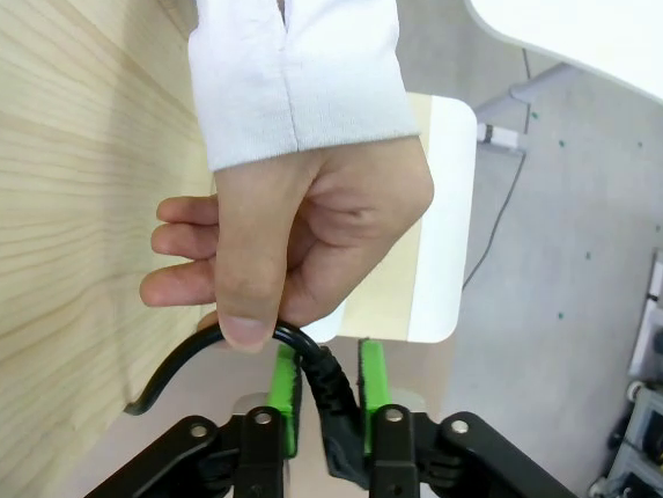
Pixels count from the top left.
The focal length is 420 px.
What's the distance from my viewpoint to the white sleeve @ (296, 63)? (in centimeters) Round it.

About 11 centimeters.

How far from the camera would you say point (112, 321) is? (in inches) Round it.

About 6 inches.

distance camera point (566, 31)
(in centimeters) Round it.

About 39 centimeters.

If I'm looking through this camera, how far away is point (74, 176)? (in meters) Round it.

About 0.11 meters.

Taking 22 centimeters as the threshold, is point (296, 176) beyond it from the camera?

No.

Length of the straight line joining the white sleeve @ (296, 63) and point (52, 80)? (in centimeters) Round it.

About 7 centimeters.

